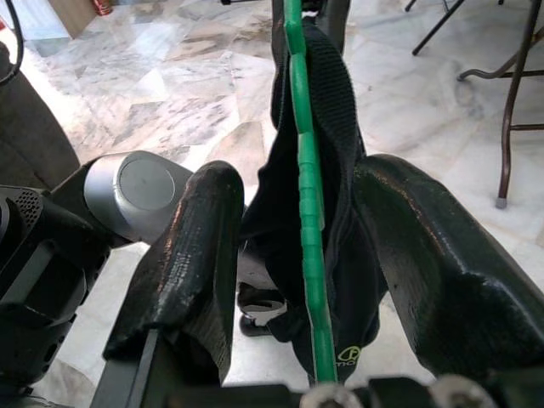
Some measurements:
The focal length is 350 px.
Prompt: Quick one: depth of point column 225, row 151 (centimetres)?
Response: 114.6 centimetres.

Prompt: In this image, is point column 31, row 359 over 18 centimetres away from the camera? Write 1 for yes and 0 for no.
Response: 1

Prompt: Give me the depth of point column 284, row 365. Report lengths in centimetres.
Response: It's about 78.9 centimetres away.

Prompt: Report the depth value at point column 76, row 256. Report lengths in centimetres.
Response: About 27.4 centimetres.

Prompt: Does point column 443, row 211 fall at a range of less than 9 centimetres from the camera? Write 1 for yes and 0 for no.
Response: 1

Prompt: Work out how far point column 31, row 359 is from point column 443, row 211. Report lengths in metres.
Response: They're about 0.296 metres apart.

